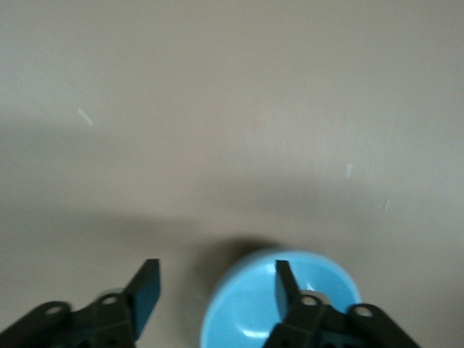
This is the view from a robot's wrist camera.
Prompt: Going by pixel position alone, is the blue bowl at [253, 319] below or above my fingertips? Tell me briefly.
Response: The blue bowl at [253, 319] appears below the fingertips in the image.

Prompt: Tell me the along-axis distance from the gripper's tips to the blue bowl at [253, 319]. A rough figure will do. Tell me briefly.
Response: 9 cm in the pointing direction.

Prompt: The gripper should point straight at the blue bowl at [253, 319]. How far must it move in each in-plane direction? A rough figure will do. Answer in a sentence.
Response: Jog 3 cm right and 8 cm down.

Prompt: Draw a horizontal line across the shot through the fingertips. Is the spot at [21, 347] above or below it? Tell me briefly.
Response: In the shot, the spot at [21, 347] is below the fingertips.

